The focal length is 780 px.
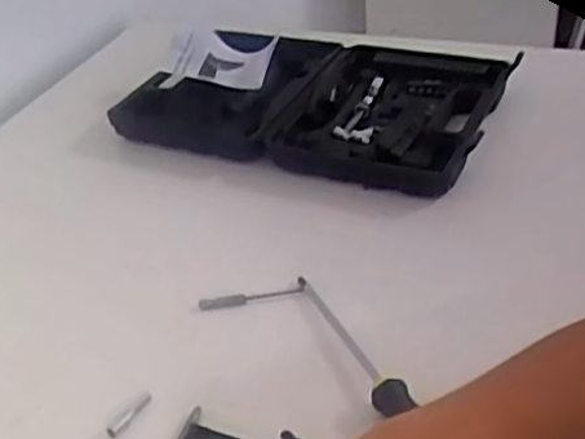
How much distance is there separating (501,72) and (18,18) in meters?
0.48

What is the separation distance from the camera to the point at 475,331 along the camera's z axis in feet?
2.04

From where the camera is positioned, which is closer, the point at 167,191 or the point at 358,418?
the point at 358,418

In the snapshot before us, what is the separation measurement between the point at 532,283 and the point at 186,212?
0.28 metres

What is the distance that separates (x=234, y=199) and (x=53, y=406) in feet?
0.75

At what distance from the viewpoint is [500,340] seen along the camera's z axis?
634mm

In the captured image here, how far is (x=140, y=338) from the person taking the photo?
0.51 m

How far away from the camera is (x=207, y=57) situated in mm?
751

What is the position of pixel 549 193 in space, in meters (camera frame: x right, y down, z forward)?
(0.215, -0.022, 0.661)

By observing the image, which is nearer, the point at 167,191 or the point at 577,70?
the point at 167,191

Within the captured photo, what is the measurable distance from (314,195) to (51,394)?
0.25 m

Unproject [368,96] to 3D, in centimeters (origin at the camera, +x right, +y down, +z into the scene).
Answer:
(7.1, -11.5, 72.4)

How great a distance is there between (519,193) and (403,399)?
10.59 inches

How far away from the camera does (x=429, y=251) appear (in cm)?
59.9

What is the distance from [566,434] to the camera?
0.38m

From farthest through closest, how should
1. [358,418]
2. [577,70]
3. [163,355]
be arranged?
[577,70], [163,355], [358,418]

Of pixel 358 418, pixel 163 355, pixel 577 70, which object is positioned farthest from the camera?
pixel 577 70

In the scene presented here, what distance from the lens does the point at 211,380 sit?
0.49 meters

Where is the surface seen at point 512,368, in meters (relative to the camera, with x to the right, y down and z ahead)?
(0.113, 0.077, 0.404)

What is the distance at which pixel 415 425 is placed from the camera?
36.1 centimetres

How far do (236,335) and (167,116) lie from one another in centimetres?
25.4

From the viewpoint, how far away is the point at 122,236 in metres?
0.63

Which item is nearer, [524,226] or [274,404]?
[274,404]
